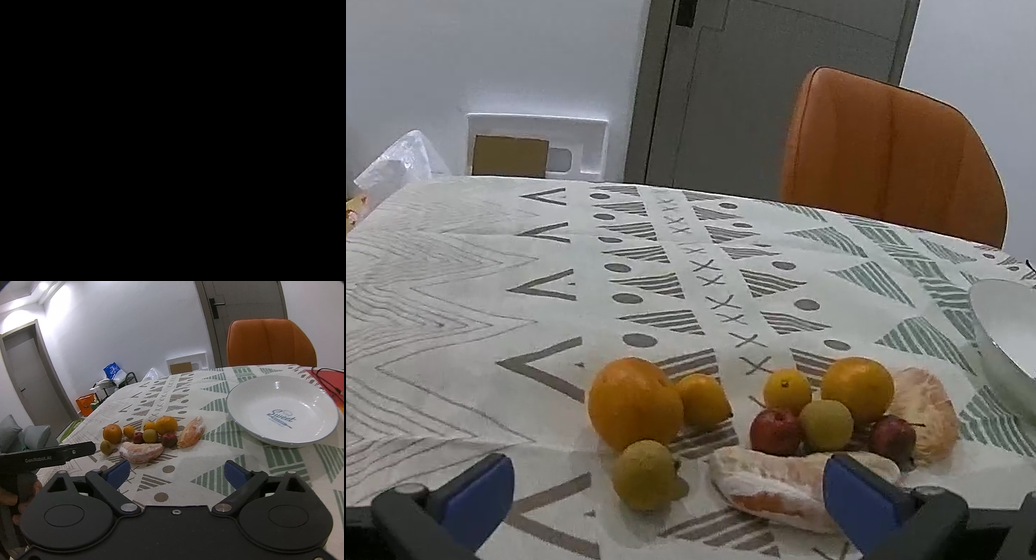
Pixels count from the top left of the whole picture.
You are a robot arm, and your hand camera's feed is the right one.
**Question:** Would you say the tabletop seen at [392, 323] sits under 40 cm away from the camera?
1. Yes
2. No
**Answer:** 1

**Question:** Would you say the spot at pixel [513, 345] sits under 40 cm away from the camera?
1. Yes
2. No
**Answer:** 1

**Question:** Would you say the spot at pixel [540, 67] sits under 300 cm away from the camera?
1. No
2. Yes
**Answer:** 2

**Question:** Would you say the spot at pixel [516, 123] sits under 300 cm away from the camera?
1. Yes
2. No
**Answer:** 1

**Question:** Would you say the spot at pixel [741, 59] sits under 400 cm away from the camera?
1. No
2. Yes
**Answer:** 2

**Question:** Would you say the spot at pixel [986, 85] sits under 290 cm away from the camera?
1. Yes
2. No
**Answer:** 1

